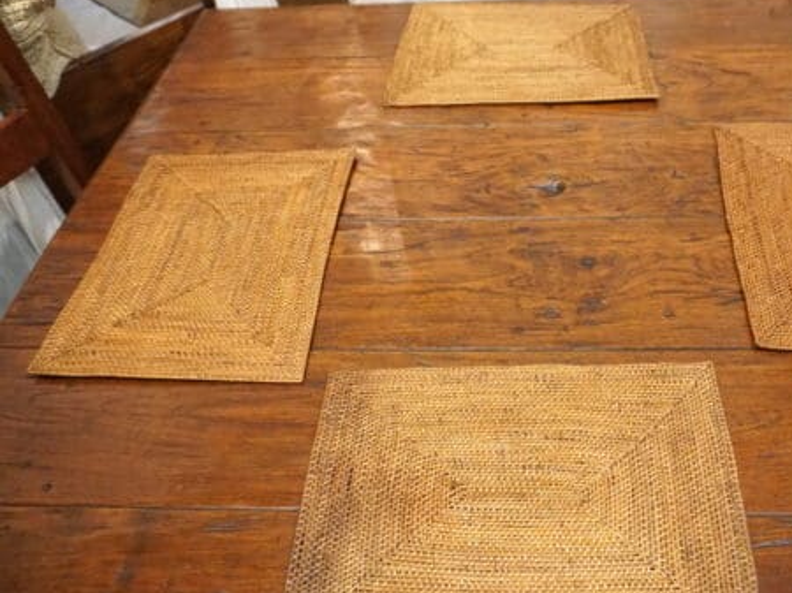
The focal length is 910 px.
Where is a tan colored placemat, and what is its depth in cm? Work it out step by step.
Pixel: (521, 523)
Endpoints: (300, 527), (743, 523)
Span in pixels = √((743 − 300)² + (527 − 523)²) = 443 px
True span ≈ 43.0 cm
Depth = focal length × true span ÷ span in pixels = 910 × 43.0 ÷ 443 = 88.3 cm
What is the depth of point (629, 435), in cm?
94.5
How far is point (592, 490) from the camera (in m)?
0.902
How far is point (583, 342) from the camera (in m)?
1.038
